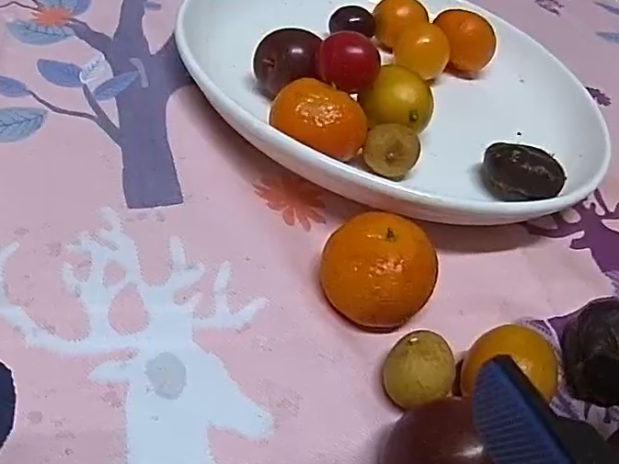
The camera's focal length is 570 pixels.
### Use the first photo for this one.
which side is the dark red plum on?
Right.

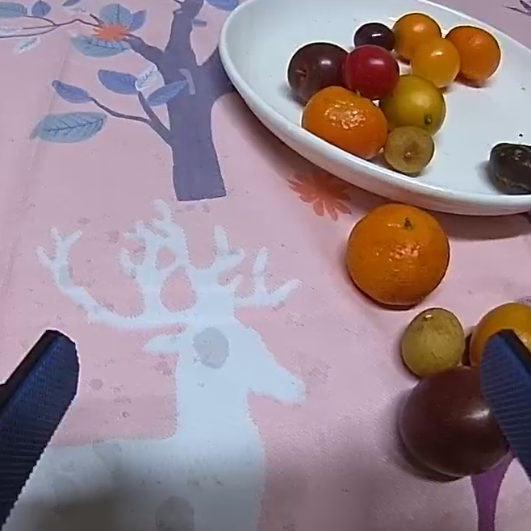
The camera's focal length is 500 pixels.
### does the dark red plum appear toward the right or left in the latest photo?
Right.

